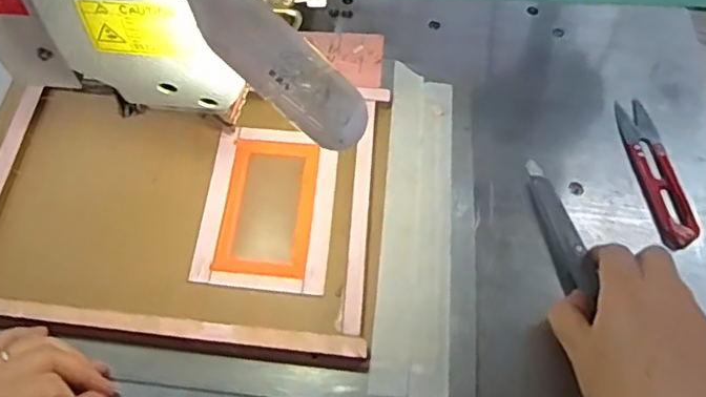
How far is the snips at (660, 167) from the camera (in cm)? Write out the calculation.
Edge pixels: (616, 101), (678, 250)
Actual span ≈ 11.7 cm
Span in the image = sqrt((678 - 616)^2 + (250 - 101)^2) = 161 px
Focal length ≈ 640 px
Depth = focal length * actual span / span in the image = 640 * 11.7 / 161 = 46.5 cm
